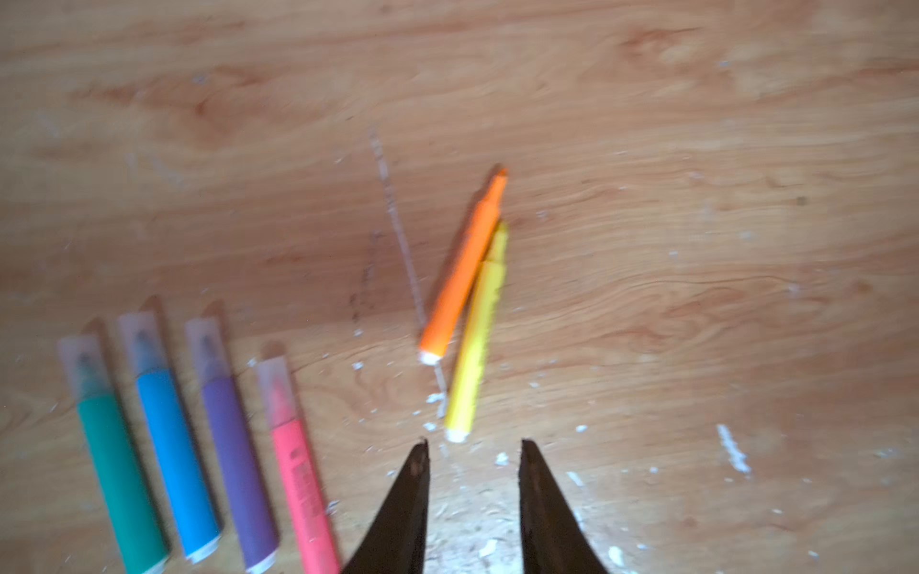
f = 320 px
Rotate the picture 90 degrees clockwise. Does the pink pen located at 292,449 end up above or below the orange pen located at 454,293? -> above
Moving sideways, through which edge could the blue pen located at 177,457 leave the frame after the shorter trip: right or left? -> left
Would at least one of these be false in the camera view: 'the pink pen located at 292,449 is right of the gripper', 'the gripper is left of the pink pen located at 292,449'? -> yes
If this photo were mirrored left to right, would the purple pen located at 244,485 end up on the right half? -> yes
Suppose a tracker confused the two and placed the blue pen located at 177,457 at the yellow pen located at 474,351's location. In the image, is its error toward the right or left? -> right
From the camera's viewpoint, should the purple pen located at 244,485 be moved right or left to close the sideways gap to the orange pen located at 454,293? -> right
